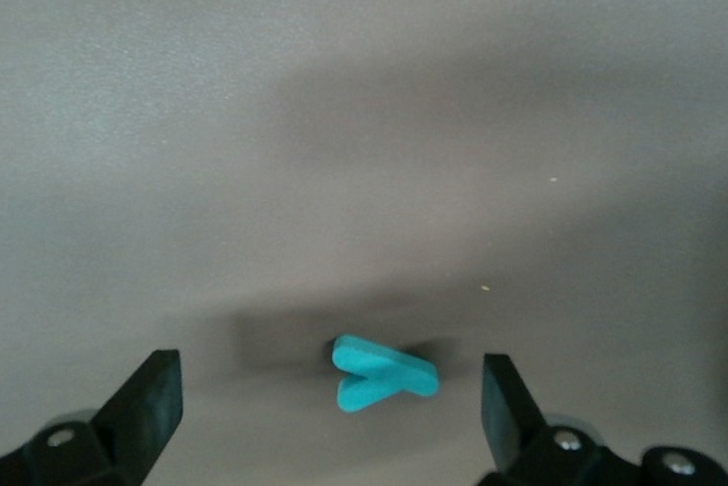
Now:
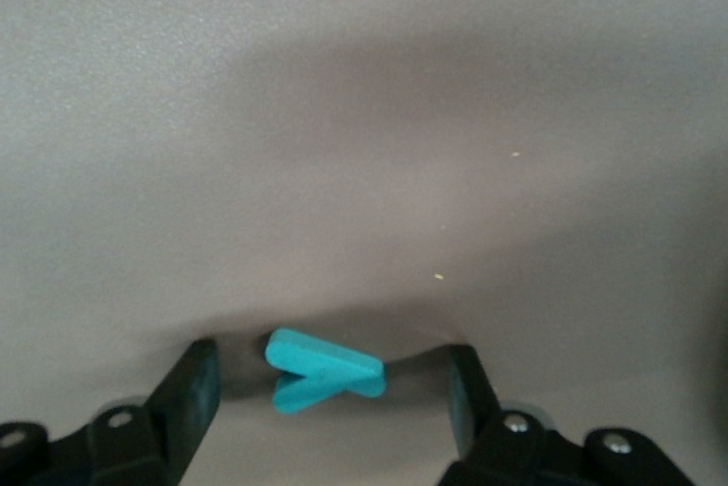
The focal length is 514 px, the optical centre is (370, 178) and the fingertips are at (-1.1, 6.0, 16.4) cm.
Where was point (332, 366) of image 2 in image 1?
[390, 368]
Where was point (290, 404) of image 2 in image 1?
[354, 403]
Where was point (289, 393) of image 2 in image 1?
[352, 393]
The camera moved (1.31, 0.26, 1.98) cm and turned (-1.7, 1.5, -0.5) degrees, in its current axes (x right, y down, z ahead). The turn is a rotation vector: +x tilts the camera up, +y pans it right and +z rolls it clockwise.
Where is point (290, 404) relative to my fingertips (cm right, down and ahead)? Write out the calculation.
In image 1: (354, 403)
Lens distortion: small
Corrected for the turn = (354, 403) rotated by (1.7, -1.5, 0.5) degrees = (339, 385)
Parallax in x = 339 - 290 = 49 px
Pixels from centre = 339 - 370 = -31 px
Depth = (focal length * move right - pixels from centre * move ahead) / parallax = (514 * 1.31 - (-31) * 1.98) / 49 = (673.34 - (-61.38)) / 49 = 734.72 / 49 = 15.0 cm
Right of the camera = (x - centre x) * depth / focal length = (290 - 370) * 15.0 / 514 = -2.3 cm
Down from the camera = (y - centre y) * depth / focal length = (404 - 178) * 15.0 / 514 = 6.6 cm
From the fingertips = (right, down, depth) - fingertips = (-2.3, 6.6, 15.0) - (-1.1, 6.0, 16.4) = (-1.2, 0.6, -1.4) cm
If I closed now, would that point be between the fingertips? yes
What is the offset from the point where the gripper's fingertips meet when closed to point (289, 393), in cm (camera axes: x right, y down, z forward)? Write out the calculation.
In image 1: (352, 393)
Lens distortion: small
Corrected for the turn = (352, 393) rotated by (1.7, -1.5, 0.5) degrees = (337, 375)
Parallax in x = 337 - 289 = 48 px
Pixels from centre = 337 - 370 = -33 px
Depth = (focal length * move right - pixels from centre * move ahead) / parallax = (514 * 1.31 - (-33) * 1.98) / 48 = (673.34 - (-65.34)) / 48 = 738.68 / 48 = 15.4 cm
Right of the camera = (x - centre x) * depth / focal length = (289 - 370) * 15.4 / 514 = -2.4 cm
Down from the camera = (y - centre y) * depth / focal length = (393 - 178) * 15.4 / 514 = 6.4 cm
From the fingertips = (right, down, depth) - fingertips = (-2.4, 6.4, 15.4) - (-1.1, 6.0, 16.4) = (-1.3, 0.4, -1.0) cm
If I closed now, would that point be between the fingertips? yes
